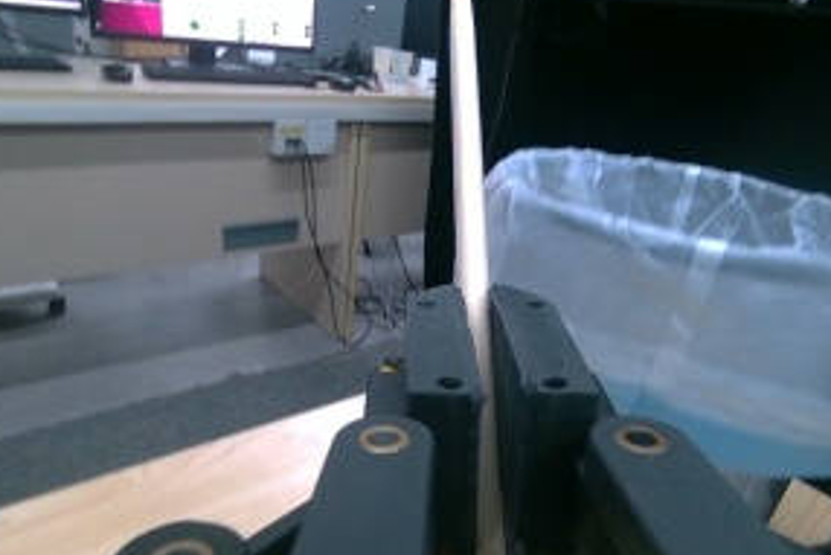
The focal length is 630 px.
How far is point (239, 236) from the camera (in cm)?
162.9
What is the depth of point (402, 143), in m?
1.802
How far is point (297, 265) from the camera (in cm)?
206.7
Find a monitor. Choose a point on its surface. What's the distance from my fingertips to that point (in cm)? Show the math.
Where the fingertips would meet: at (464, 347), depth ≈ 11.4 cm
Monitor: at (207, 4), depth ≈ 169.5 cm
Forward = object depth - fingertip depth = 169.5 - 11.4 = 158.1 cm
Right of the fingertips ≈ -55.7 cm
Down from the fingertips ≈ -82.2 cm
Distance = √(forward² + right² + down²) = √(158.1² + (-55.7)² + (-82.2)²) = 186.7 cm
